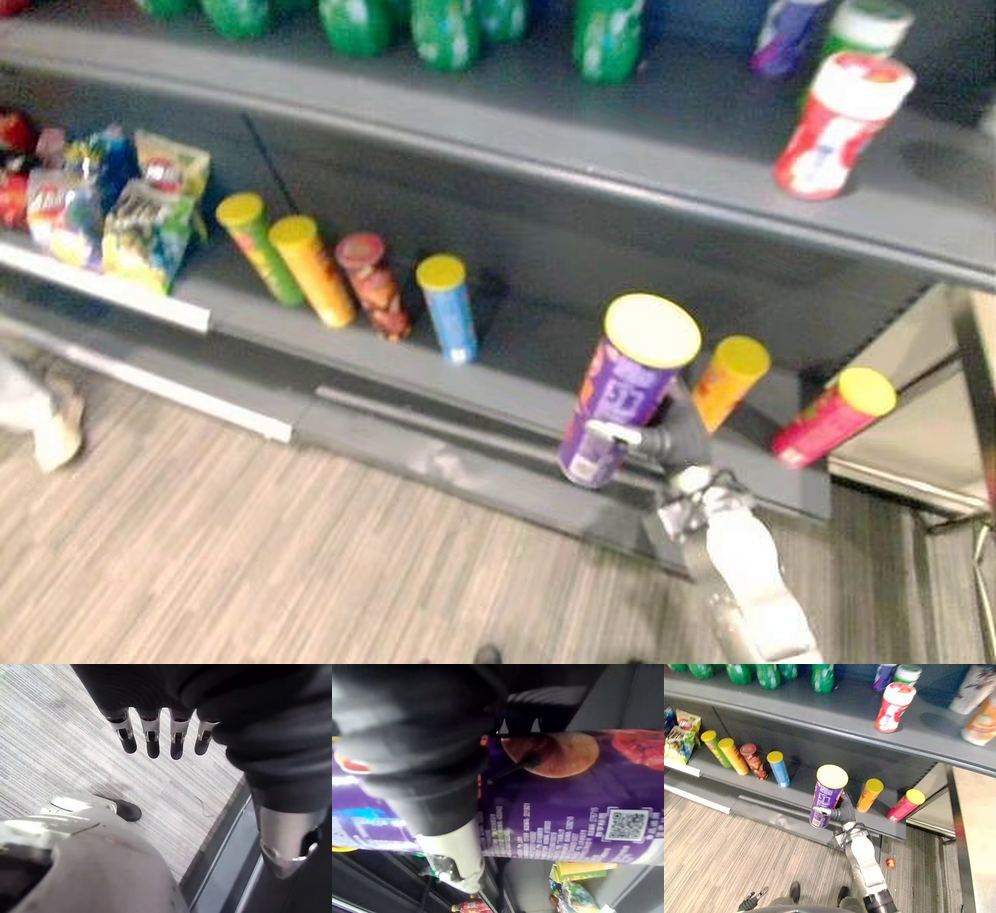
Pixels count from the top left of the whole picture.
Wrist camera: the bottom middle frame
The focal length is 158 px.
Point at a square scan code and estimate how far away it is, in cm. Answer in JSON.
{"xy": [628, 825], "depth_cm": 7.3}
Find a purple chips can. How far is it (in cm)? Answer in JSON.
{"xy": [565, 794], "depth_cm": 7.4}
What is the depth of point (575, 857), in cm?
8.7
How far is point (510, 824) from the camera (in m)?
0.080
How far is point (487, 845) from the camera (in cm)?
8.7
